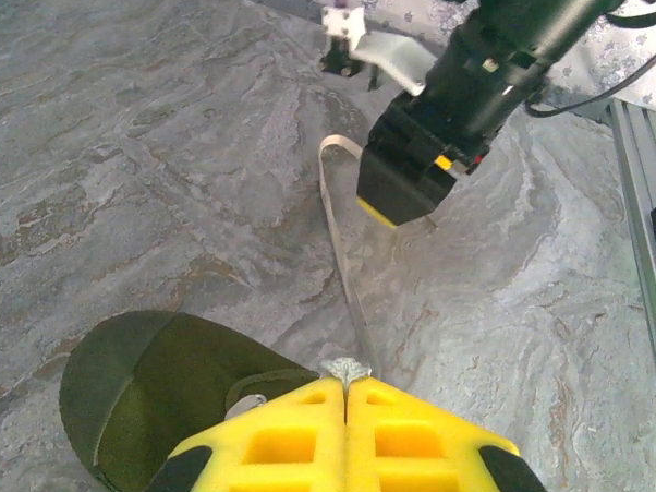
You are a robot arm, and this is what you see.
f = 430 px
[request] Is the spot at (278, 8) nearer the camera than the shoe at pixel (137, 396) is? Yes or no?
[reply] No.
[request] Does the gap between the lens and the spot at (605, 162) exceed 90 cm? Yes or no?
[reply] No.
